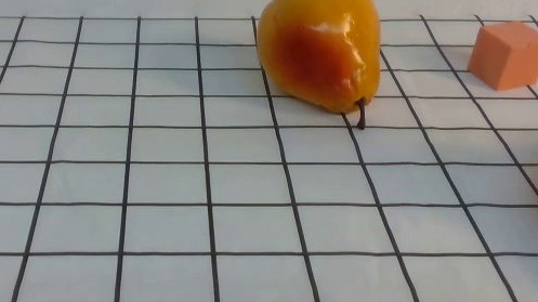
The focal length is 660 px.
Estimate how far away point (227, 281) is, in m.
0.343
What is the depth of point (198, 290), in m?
0.338
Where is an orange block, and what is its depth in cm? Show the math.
Position in the image: (506, 50)
Endpoints: (502, 23), (502, 89)
Span in pixels = 89 - 23 = 66 px
True span ~ 5.0 cm
Depth = focal length * true span / span in pixels = 660 * 5.0 / 66 = 50.0 cm
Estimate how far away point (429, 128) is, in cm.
45.9
